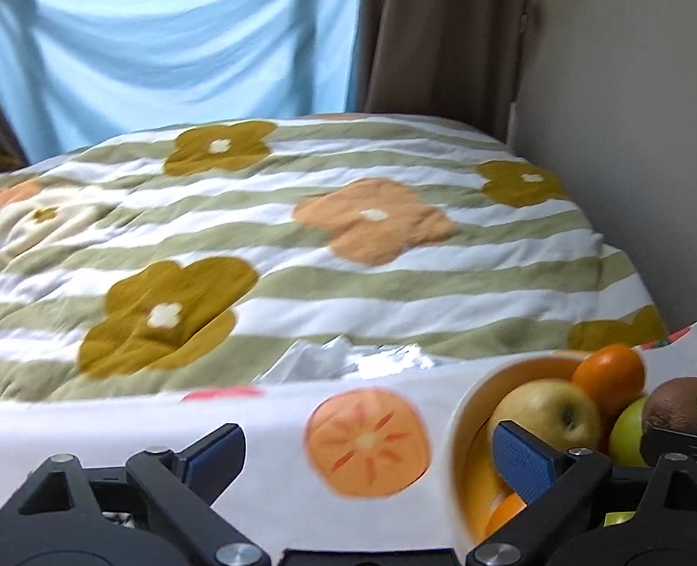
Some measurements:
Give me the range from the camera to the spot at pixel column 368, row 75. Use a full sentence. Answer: In this image, the depth of the spot at pixel column 368, row 75 is roughly 50.7 inches.
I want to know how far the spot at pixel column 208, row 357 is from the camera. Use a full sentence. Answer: The camera sees the spot at pixel column 208, row 357 at a depth of 20.6 inches.
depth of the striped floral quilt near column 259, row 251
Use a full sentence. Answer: The depth of the striped floral quilt near column 259, row 251 is 27.8 inches.
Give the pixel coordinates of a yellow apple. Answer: column 547, row 410
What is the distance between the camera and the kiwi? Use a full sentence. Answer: The range from the camera to the kiwi is 5.9 inches.
